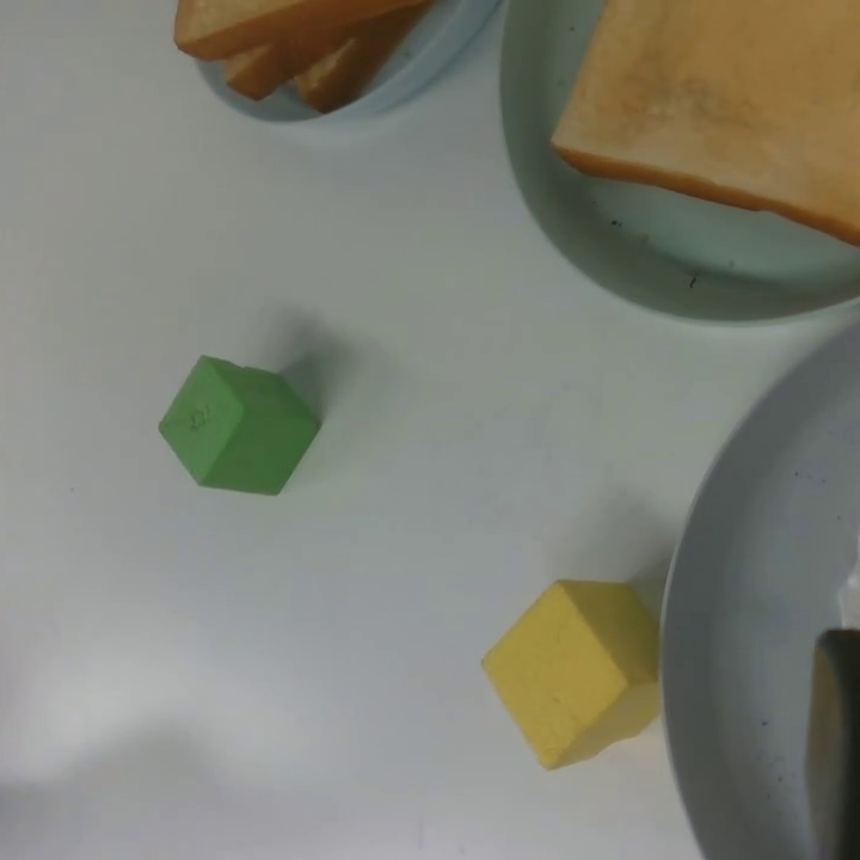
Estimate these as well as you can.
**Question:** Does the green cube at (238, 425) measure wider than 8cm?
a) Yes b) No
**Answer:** b) No

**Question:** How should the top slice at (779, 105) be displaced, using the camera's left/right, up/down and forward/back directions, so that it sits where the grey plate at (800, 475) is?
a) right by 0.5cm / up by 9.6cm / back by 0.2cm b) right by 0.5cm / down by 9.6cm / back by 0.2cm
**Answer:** b) right by 0.5cm / down by 9.6cm / back by 0.2cm

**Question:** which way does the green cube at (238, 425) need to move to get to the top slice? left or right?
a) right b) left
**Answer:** a) right

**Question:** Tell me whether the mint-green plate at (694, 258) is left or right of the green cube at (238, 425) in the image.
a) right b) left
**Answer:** a) right

